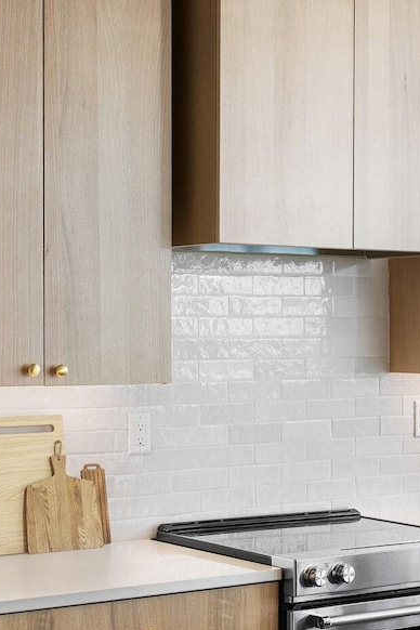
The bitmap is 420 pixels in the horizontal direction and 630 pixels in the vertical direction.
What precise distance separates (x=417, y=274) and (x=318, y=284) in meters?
0.33

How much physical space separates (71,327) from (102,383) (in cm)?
17

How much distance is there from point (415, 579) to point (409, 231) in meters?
1.05

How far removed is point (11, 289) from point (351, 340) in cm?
140

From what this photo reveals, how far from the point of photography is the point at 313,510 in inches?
156

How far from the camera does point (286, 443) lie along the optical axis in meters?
3.92

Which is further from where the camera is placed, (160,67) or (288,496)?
(288,496)

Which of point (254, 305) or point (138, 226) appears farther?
point (254, 305)

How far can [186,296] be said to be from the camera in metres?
3.72

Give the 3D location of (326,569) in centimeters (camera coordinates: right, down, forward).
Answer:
(30, 66, 311)

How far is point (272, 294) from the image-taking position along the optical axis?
390 cm

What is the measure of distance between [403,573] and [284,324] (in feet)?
3.23

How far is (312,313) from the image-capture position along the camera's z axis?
3.99 metres

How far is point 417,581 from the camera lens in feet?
10.8

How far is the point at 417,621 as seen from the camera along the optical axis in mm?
3286

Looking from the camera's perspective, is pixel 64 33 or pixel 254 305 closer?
pixel 64 33

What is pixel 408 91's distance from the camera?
3.64 metres

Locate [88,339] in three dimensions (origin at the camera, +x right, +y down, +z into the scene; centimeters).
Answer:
(-32, 6, 319)

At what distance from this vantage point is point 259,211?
3.34m

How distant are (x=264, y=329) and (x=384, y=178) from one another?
2.09 ft

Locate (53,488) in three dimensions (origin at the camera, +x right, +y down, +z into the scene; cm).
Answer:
(-44, 49, 343)
